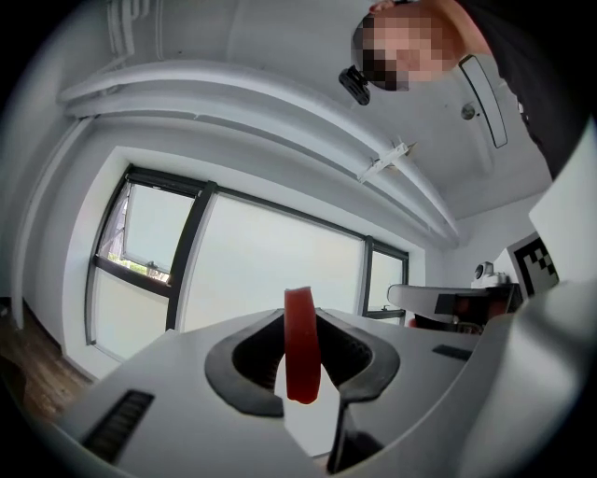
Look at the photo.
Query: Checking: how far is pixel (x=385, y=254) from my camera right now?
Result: around 166.5 cm
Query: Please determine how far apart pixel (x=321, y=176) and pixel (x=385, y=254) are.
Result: around 130.9 cm
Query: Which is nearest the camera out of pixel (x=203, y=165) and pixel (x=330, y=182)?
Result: pixel (x=203, y=165)
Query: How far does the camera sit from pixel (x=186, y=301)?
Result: around 83.2 cm
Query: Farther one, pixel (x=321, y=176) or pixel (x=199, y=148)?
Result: pixel (x=321, y=176)
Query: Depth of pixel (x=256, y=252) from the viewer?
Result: around 113.5 cm
